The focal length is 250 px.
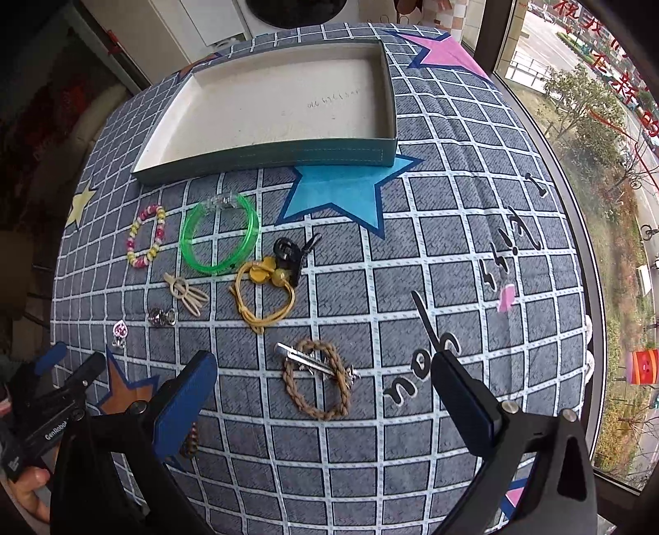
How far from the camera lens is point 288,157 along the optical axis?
0.663 ft

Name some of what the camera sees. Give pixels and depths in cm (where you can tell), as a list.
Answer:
- black clip [290, 253]: 18.3 cm
- open teal box [263, 159]: 20.6 cm
- metal clip [299, 357]: 17.2 cm
- yellow cord tie [263, 294]
- beige clip [185, 294]: 20.2 cm
- window [597, 124]

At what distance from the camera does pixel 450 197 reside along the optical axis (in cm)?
18.8

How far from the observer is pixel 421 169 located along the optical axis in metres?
0.197

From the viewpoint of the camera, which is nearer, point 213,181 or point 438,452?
point 438,452

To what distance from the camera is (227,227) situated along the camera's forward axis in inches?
8.42

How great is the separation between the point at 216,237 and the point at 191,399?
6.41 inches

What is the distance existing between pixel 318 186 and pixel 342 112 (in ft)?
0.316

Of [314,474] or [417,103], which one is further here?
[417,103]

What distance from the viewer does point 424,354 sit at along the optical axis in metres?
0.168

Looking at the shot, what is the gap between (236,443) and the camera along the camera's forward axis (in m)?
0.173

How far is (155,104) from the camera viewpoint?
307mm

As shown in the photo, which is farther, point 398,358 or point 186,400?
point 398,358

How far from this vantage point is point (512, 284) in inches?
6.50

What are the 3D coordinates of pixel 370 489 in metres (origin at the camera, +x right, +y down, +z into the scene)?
(0.039, 0.169, 0.152)

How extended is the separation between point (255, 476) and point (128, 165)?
0.434 meters

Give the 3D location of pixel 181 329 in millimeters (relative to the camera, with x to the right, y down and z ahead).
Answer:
(-127, 44, 201)

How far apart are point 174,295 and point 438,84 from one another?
1.242 feet
